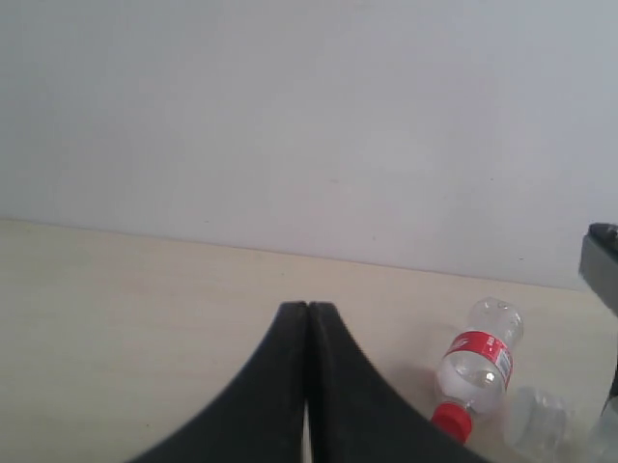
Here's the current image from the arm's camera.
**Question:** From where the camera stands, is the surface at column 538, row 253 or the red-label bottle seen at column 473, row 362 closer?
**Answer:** red-label bottle seen at column 473, row 362

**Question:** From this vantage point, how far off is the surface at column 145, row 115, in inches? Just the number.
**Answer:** 23.7

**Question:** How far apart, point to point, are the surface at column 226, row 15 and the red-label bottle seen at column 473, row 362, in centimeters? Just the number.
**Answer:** 45.0

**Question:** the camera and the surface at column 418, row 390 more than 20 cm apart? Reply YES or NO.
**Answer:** YES.

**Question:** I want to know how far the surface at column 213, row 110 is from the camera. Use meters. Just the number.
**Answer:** 0.604

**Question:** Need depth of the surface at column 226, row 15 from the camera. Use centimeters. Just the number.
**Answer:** 55.3

